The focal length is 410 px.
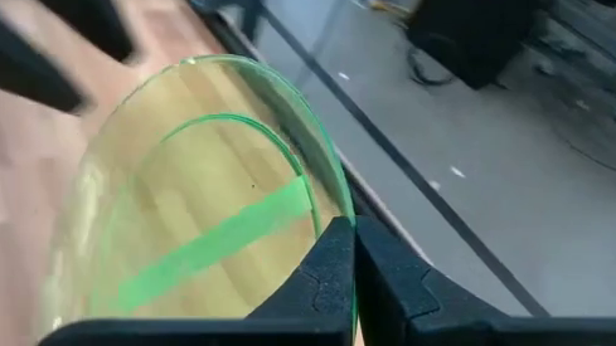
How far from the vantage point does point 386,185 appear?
1.663 metres

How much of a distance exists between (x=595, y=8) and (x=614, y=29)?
0.233 meters

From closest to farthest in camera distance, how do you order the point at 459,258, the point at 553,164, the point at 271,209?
1. the point at 271,209
2. the point at 459,258
3. the point at 553,164

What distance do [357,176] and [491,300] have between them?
51.39 inches

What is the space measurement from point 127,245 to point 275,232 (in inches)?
2.79

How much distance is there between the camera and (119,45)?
0.515ft

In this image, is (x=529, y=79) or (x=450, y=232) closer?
(x=450, y=232)

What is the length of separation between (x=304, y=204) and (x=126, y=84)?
33.4 centimetres

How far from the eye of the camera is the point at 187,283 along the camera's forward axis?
0.167 meters

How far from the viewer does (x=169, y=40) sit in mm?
476

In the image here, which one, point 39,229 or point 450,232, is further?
point 450,232

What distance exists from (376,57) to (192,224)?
2261 mm

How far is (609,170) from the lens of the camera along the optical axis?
228.3cm

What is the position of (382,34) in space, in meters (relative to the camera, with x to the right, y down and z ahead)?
(0.456, -0.850, 2.464)

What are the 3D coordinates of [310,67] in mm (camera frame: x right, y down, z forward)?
(13, -533, 2039)

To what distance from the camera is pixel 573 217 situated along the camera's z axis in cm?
192.1

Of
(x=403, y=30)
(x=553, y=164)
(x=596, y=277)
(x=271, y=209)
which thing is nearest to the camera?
(x=271, y=209)

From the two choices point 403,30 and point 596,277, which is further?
point 403,30

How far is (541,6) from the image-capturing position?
191.3 centimetres

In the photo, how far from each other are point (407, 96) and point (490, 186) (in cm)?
62.6

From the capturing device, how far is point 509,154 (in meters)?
2.084

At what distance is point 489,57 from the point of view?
2187 mm

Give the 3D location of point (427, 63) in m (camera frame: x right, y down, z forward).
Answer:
(0.703, -0.644, 2.357)
